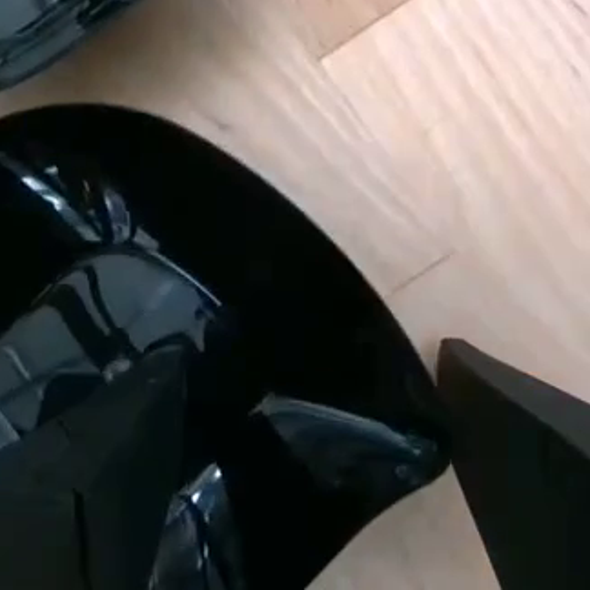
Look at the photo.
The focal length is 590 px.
lateral offset of the leaf-like plate located at 28,299 from the gripper fingers? Measure in cm. Digits only. Positive means right.
-5
From the end effector's own viewpoint, up or down to point at the leaf-like plate located at 28,299?
up
